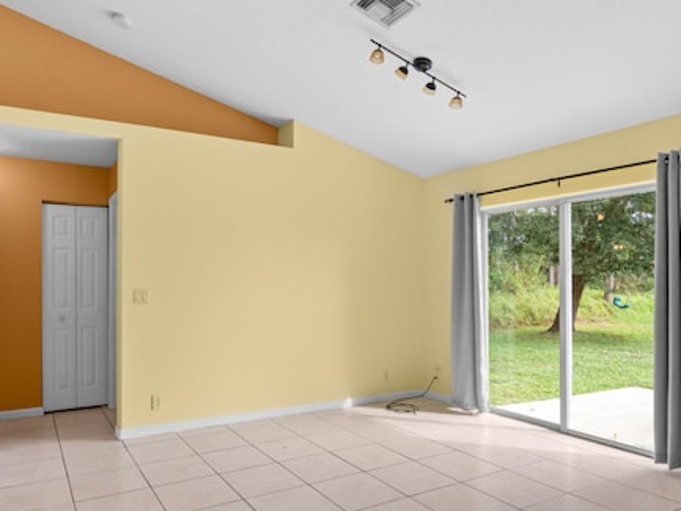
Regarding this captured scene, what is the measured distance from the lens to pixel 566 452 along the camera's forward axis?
158 inches

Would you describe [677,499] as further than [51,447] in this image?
No

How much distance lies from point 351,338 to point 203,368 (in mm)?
1634

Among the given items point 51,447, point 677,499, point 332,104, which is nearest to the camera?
point 677,499

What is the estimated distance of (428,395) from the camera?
576cm

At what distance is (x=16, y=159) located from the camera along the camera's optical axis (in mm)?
4656

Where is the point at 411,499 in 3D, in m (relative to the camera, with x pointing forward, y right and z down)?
(3.06, 0.42, 1.47)

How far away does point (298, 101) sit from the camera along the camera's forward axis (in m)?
4.72

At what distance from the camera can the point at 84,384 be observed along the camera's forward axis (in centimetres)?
494

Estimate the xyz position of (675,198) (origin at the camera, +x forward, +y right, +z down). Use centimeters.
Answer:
(368, 227, -38)

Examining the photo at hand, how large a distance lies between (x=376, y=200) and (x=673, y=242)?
9.02 ft

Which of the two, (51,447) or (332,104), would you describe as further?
(332,104)

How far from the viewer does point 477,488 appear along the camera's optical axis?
10.7ft

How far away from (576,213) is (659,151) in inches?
32.6

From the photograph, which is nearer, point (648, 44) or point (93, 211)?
point (648, 44)

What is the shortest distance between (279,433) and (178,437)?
84 cm

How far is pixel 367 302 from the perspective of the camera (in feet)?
18.0

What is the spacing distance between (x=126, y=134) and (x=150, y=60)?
0.81 m

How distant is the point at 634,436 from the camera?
4144 millimetres

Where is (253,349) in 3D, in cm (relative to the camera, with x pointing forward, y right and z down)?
(470, -82, 89)

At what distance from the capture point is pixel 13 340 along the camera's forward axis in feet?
15.0

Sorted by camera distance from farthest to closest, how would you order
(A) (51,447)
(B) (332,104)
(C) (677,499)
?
(B) (332,104) > (A) (51,447) > (C) (677,499)

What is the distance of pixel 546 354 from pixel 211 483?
125 inches
